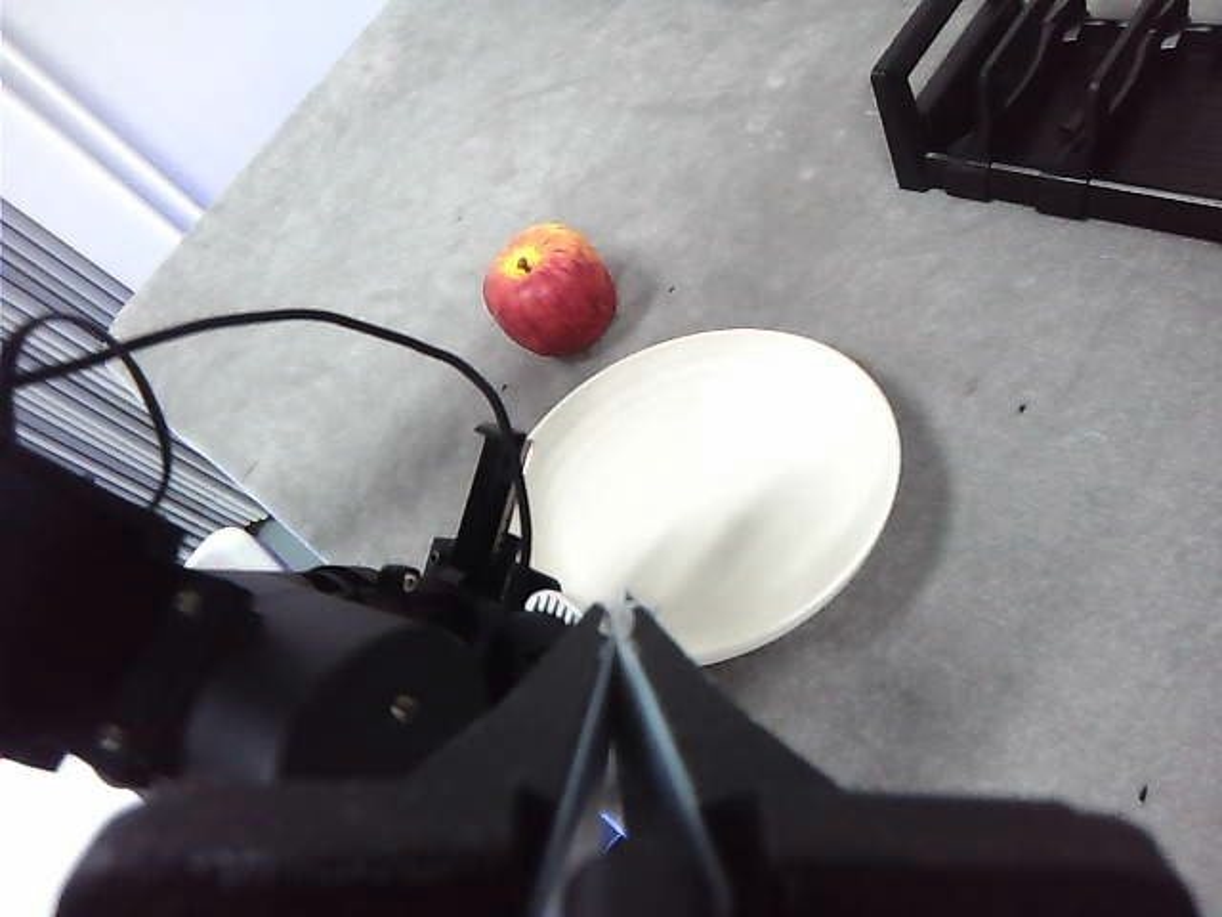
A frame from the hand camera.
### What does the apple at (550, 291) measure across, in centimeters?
about 7.7 centimeters

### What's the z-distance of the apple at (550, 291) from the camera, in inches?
about 19.1 inches

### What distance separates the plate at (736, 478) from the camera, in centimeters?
about 44.0 centimeters

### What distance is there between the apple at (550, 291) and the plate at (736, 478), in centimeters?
about 15.0 centimeters

